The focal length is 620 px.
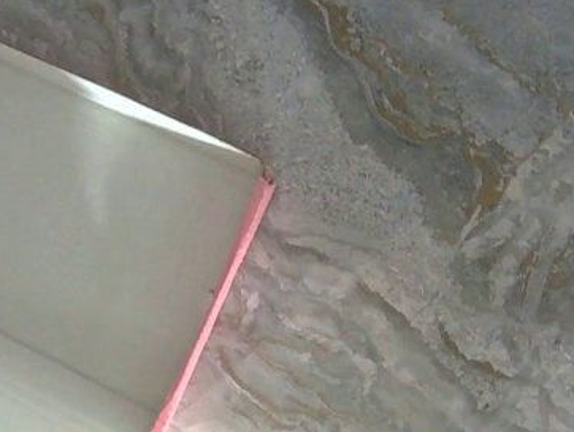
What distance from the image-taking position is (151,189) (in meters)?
0.303

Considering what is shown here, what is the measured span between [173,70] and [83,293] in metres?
0.119

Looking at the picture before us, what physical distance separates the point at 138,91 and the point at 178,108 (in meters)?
0.022

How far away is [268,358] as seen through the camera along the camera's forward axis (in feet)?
0.965

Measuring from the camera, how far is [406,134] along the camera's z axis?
0.291m

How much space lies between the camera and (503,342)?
11.16 inches

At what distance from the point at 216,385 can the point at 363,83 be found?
0.160 metres

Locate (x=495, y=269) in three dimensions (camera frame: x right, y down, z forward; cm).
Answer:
(9.5, 2.4, 28.5)

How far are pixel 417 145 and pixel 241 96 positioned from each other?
87mm

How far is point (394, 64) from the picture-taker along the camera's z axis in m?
0.293

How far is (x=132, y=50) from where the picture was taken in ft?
1.007

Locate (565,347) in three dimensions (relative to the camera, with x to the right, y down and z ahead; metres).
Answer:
(0.125, 0.059, 0.280)

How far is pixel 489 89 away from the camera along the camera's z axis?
288mm

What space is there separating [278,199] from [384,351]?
0.286ft

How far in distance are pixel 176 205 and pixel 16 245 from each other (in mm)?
87

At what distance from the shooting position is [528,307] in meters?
0.283

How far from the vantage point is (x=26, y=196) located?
310 millimetres

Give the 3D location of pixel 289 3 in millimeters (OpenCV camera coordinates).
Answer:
(1, -101, 300)

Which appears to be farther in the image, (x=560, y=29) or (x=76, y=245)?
(x=76, y=245)
